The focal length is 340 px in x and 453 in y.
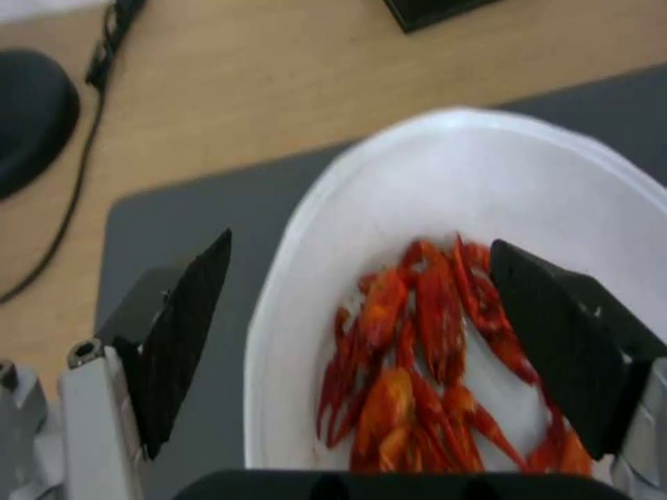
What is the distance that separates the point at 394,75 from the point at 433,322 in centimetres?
22.9

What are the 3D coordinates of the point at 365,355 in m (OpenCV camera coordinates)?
(0.022, 0.052, 0.226)

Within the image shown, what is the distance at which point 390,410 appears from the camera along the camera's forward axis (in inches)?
7.71

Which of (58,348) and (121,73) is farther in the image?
(121,73)

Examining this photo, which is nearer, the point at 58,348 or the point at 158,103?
the point at 58,348

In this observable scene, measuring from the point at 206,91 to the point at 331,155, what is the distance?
15.6cm

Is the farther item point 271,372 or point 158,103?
point 158,103

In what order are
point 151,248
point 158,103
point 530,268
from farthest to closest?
point 158,103 → point 151,248 → point 530,268

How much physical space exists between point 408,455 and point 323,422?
5.7 centimetres

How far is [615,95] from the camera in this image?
13.46 inches

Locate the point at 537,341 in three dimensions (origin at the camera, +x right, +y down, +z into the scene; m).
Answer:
(0.061, 0.020, 0.099)

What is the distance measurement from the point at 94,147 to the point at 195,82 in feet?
0.37

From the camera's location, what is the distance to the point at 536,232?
0.21 m

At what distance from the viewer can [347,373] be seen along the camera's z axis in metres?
0.22

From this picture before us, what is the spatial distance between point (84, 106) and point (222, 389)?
0.980 ft

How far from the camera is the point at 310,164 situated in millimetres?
318

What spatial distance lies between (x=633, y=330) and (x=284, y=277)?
135 millimetres

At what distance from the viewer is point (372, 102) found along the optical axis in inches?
13.76

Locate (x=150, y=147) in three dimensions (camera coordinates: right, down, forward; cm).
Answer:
(-18.3, -7.9, 33.6)

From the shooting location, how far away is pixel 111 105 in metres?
0.36

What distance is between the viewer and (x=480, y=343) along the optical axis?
23.7cm

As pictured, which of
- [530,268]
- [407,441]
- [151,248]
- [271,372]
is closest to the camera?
[530,268]

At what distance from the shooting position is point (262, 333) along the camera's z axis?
0.531 ft
